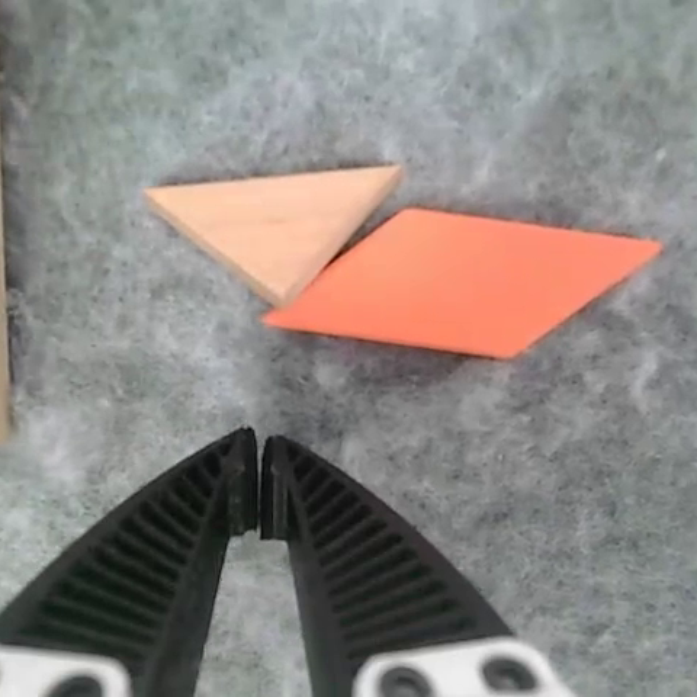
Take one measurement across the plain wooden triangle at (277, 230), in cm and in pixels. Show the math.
True size ≈ 2.4 cm
Edge pixels: (272, 176), (284, 304)
Size in pixels = √((284 - 272)² + (304 - 176)²) = 129 px
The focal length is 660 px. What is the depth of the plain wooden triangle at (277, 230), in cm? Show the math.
Distance = focal length · true size / size in pixels = 660 · 2.4 / 129 = 12.3 cm
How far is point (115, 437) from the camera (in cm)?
13.6
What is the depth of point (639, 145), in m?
0.128
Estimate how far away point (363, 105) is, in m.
0.127
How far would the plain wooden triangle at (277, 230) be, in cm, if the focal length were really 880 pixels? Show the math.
Distance = focal length · true size / size in pixels = 880 · 2.4 / 129 = 16.4 cm
